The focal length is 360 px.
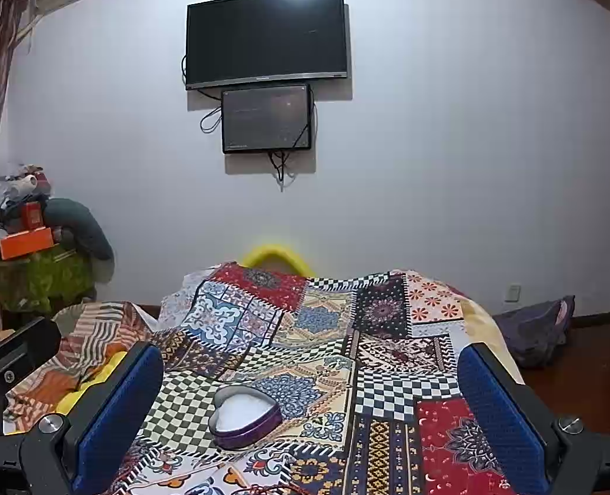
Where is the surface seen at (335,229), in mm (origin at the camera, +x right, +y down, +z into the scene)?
(139, -82, 1650)

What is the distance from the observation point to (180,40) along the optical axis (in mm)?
1476

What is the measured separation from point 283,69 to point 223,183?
0.585m

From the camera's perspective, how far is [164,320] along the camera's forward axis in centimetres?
81.8

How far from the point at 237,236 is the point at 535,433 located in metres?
1.676

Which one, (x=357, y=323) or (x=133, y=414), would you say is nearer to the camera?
(x=133, y=414)

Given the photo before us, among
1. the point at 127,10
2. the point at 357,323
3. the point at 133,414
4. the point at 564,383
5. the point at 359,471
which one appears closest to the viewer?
the point at 133,414

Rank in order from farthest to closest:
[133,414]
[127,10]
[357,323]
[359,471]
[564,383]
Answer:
[127,10] > [564,383] > [357,323] > [359,471] > [133,414]

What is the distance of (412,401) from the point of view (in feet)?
1.543

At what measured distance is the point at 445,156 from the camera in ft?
4.982

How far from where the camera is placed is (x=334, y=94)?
4.901 ft

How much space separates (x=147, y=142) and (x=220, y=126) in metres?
0.388

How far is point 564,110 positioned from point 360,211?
1.198 meters

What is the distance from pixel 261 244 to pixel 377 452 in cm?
138.0

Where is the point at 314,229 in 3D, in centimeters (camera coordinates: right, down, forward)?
(4.3, -8.2, 165.9)

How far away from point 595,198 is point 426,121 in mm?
1058

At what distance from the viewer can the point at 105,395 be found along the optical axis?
0.259ft

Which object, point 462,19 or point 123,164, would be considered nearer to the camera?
point 462,19

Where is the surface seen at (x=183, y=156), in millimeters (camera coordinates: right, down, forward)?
(-574, -433, 1620)

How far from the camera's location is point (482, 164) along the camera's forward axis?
1509 mm

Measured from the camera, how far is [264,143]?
4.947ft

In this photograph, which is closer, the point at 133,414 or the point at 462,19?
the point at 133,414

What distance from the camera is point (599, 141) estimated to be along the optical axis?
139.5 centimetres
